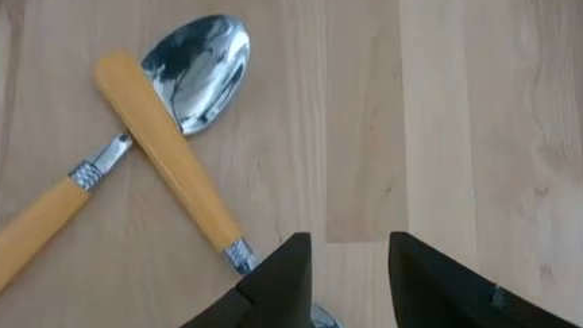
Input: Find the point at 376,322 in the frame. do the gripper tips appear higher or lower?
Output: higher
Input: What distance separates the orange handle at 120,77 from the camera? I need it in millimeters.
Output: 184
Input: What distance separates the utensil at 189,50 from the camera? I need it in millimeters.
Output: 189
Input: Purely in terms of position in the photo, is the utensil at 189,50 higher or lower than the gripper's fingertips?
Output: higher
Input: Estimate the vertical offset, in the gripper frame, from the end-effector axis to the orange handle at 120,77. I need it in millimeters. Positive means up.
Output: +29
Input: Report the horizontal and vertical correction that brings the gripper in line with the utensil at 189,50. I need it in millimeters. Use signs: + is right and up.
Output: (-62, +39)
